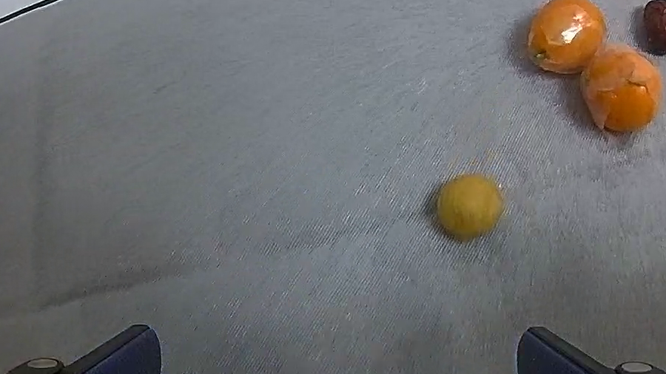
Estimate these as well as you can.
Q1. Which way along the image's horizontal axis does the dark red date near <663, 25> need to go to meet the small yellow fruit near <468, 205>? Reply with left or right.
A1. left

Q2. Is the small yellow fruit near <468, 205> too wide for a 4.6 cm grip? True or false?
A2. False

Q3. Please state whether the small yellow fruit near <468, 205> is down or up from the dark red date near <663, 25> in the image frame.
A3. down

